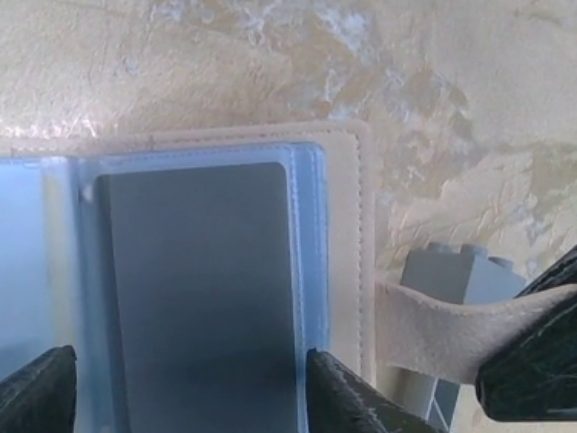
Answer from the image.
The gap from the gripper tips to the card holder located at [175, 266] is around 3 centimetres.
